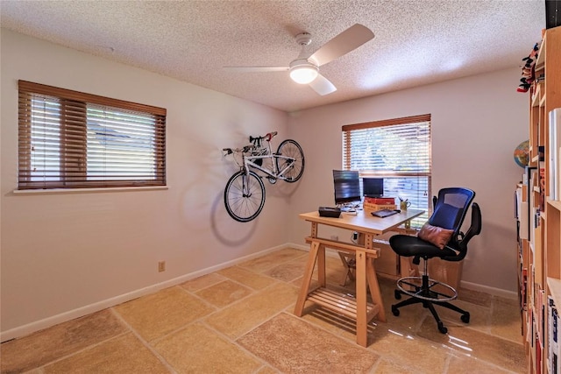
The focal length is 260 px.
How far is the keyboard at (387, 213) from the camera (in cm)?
260.4
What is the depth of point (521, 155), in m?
2.521
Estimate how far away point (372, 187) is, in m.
3.256
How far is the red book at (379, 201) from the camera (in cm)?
288.3
